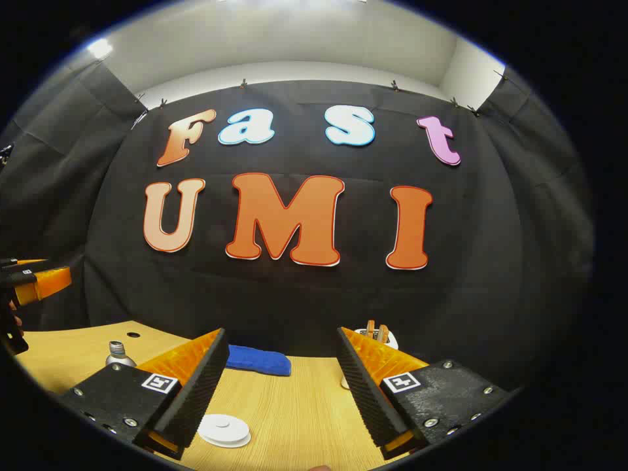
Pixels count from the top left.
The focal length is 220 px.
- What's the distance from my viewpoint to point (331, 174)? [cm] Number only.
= 61.9
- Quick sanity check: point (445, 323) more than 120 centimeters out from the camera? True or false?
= False.
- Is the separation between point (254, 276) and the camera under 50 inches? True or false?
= True.
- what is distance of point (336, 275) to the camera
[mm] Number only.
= 592
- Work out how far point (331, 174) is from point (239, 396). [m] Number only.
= 0.726
